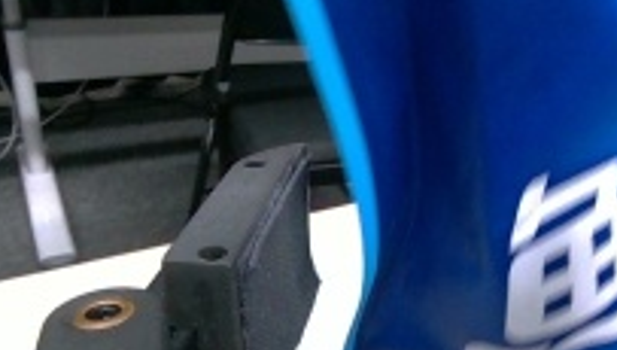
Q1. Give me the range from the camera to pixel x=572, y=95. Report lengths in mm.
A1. About 112 mm

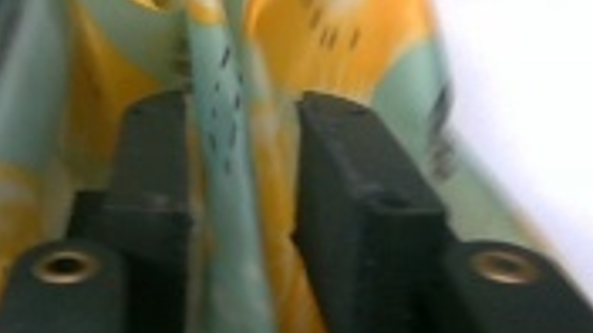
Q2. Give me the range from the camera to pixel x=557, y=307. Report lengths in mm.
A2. About 67 mm

